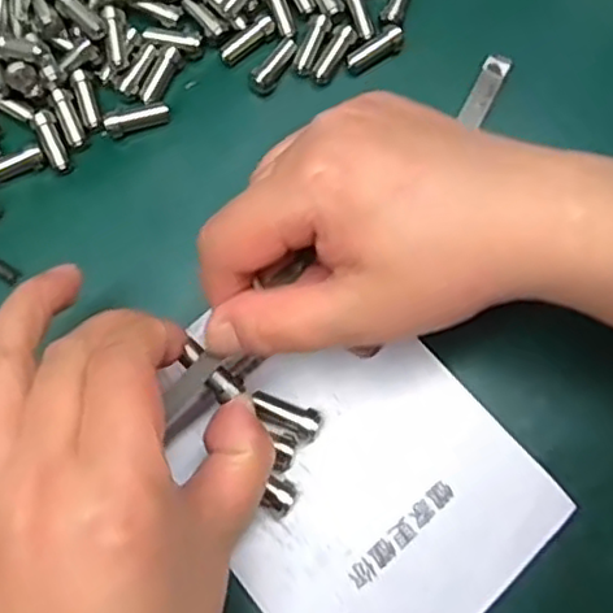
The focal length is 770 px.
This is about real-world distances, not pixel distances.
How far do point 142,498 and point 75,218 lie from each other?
0.157 m

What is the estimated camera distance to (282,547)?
28.4 centimetres

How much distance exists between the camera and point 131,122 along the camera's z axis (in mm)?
312

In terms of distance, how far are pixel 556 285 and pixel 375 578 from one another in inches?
4.71

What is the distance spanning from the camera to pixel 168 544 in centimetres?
21.2

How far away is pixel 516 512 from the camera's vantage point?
28.6 cm

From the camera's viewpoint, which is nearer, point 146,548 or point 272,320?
point 146,548

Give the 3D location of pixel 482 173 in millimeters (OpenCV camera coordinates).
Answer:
(53, -41, 231)

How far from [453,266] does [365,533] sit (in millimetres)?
110

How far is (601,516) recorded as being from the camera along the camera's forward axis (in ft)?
0.945

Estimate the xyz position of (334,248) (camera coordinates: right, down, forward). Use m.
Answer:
(0.008, -0.018, 0.229)

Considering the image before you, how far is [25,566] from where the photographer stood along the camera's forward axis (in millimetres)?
201

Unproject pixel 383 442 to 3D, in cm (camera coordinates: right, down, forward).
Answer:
(2.8, 4.7, 29.3)

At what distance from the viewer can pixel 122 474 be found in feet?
0.671

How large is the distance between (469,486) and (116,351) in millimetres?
139

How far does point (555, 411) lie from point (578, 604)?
0.063 metres

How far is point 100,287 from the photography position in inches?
13.13

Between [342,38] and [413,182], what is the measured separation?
12.6cm

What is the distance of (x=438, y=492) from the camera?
0.287m
